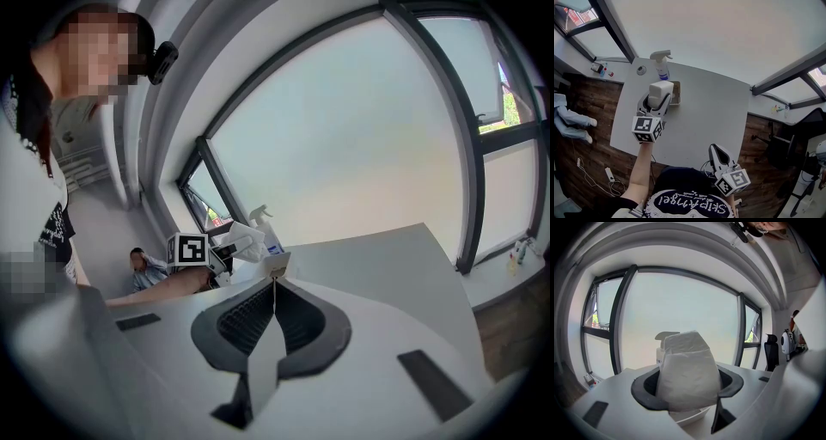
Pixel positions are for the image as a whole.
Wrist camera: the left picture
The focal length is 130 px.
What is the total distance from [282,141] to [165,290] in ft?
2.858

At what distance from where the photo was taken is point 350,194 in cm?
68.4

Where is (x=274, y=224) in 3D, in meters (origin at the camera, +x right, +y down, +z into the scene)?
(-0.010, 0.070, 1.091)

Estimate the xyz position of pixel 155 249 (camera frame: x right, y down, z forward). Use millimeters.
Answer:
(-2128, 592, 1791)

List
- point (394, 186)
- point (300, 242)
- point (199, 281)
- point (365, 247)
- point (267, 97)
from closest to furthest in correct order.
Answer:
point (199, 281) < point (365, 247) < point (394, 186) < point (267, 97) < point (300, 242)

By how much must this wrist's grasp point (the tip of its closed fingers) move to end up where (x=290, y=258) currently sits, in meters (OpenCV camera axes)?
(0.053, 0.082, 0.300)

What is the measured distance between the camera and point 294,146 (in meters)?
0.728

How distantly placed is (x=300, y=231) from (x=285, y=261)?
54.9 cm

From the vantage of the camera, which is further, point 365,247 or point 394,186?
point 394,186

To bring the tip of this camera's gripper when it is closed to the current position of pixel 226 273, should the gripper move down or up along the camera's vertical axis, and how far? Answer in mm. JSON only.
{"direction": "down", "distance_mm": 80}

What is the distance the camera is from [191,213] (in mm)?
1601

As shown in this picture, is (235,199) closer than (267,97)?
No

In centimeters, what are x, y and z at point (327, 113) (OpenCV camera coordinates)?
(27.5, -54.6, 55.3)

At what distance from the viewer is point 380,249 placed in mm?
325

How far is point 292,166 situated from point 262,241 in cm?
60.2

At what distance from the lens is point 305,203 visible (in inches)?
33.96

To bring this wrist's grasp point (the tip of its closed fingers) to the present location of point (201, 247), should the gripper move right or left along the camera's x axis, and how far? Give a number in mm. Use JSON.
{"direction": "left", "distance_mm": 139}

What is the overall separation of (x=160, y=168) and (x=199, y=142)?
543 millimetres

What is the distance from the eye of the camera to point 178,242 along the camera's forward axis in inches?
8.21

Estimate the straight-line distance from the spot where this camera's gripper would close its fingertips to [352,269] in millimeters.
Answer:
322

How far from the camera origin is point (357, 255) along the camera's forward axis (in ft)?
1.159

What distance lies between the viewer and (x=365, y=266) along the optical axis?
30.3cm

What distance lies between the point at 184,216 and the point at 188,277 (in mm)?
1668

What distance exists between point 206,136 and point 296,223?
106.7 centimetres

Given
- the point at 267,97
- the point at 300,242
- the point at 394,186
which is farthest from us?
the point at 300,242

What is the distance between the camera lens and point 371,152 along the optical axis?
0.535m

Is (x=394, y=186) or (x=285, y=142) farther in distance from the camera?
(x=285, y=142)
